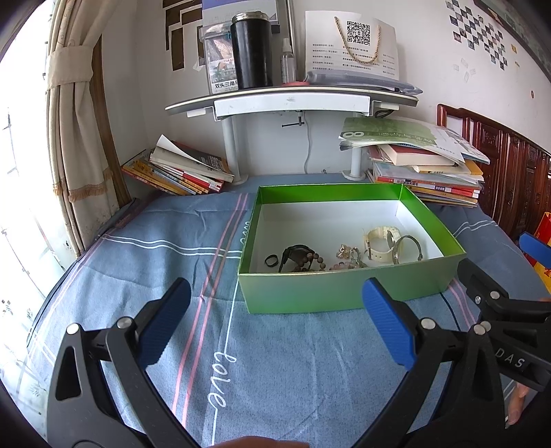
Tell me by how much the point at (418, 257) is farther from the camera than the point at (183, 306). Measure in inches. A rough figure will do. Reply in plain English.
Answer: By about 7 inches.
Depth reading at the blue striped cloth located at (276, 361) (inches)? A rough figure will do. Reply in plain English.
Answer: About 7 inches from the camera.
Now determine: the point at (416, 295) or the point at (302, 158), which is farther from the camera? Reply in plain English.
Answer: The more distant is the point at (302, 158).
The point at (348, 133) — depth (inches)? A rough figure will do. Reply in plain English.
Answer: 15 inches, roughly.
Could you tell me how far apart the point at (218, 72) and the blue striped cloth located at (276, 361) really are (inches)? A rough figure will do. Reply in plain English.
Answer: Approximately 20 inches.
If I'm looking through this camera, how far away is the point at (330, 141) (inches)? A rough figure will do. Reply in plain English.
Answer: About 23 inches.
Give the 3D distance separating the point at (348, 133) and the point at (416, 295). Measure in inches. A rough figure will do. Reply in plain English.
Answer: Approximately 12 inches.
Work out how far the point at (218, 72) is from the camera's viewpoint. Measure in inches. A rough figure will do. Reply in plain English.
Answer: Estimated at 14 inches.
